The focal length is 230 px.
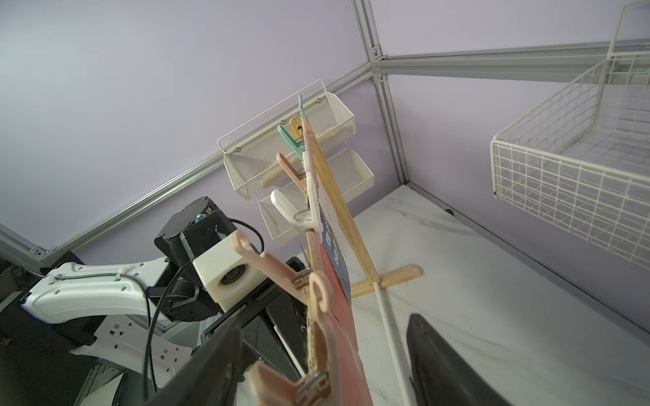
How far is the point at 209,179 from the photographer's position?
64.4cm

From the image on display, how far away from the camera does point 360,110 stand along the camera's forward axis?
0.708m

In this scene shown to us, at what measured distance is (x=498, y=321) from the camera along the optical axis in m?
0.442

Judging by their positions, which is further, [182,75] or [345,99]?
[345,99]

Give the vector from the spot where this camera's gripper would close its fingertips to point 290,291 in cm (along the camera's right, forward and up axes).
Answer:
(-1.6, 2.2, 0.6)

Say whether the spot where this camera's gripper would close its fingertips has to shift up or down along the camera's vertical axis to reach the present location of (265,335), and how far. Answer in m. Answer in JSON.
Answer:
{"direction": "down", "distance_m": 0.054}

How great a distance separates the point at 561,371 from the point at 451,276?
20.7 cm

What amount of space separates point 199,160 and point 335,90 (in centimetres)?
41.8

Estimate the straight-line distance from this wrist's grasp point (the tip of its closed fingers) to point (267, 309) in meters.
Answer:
0.110

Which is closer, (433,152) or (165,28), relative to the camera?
(165,28)

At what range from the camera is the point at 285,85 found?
1.997 ft

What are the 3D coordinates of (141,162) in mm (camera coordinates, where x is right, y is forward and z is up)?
(-456, 578, 86)

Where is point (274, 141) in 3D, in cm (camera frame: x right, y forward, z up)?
(-13.0, 63.8, 14.7)

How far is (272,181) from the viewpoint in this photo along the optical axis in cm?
56.7

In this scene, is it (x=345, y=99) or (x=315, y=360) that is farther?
(x=345, y=99)

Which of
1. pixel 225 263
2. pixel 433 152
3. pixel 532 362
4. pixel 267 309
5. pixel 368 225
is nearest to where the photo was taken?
pixel 225 263

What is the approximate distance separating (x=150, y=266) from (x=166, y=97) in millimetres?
395

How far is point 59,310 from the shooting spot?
1.063 feet

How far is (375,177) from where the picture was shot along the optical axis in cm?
83.1

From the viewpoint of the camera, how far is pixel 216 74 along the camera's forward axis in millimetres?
550

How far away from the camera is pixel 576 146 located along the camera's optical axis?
280 millimetres

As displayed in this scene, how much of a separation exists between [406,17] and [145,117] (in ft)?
2.070

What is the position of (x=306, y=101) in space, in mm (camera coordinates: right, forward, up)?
(-40, 632, 251)

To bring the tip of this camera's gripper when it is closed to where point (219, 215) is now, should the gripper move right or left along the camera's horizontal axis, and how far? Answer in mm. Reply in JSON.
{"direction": "left", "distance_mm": 101}

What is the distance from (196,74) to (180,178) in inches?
9.79

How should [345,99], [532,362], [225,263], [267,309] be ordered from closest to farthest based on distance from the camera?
[225,263] < [267,309] < [532,362] < [345,99]

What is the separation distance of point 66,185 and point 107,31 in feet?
1.146
